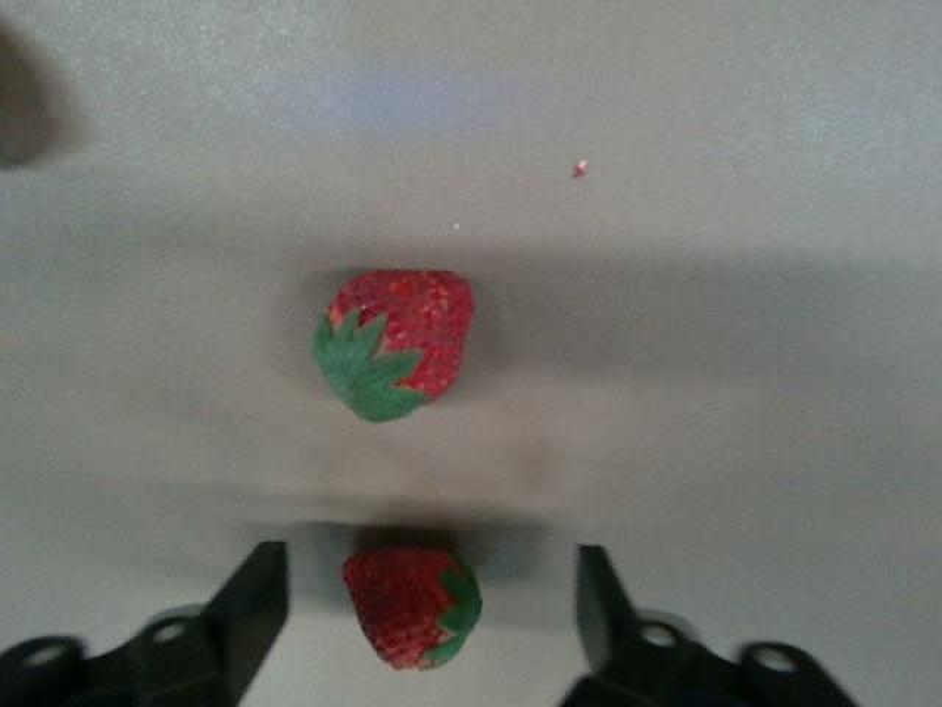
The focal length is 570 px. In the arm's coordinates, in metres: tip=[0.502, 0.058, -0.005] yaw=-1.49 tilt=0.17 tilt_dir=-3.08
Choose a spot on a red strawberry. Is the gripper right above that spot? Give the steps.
Red strawberry: at (417, 597)
Going straight down, the gripper lands at: (437, 563)
Gap right in the image ≈ -0.004 m
Gap up in the image ≈ 0.001 m
Image right, in the arm's axes = (cos(yaw), sin(yaw)) = (cos(-1.49), sin(-1.49)) = (0.081, -0.997)
Image up, in the arm's axes = (-sin(yaw), cos(yaw)) = (0.997, 0.081)
Move = gap right × image right + gap up × image up = -0.004 × (0.081, -0.997) + 0.001 × (0.997, 0.081) = (0.001, 0.004) m
New position = tip + move = (0.502, 0.058) + (0.001, 0.004) = (0.503, 0.062) m
Distance to move = √(0.001² + 0.004²) = 0.004 m
Lined up (within 0.02 m)? 0.004 < 0.02, so yes
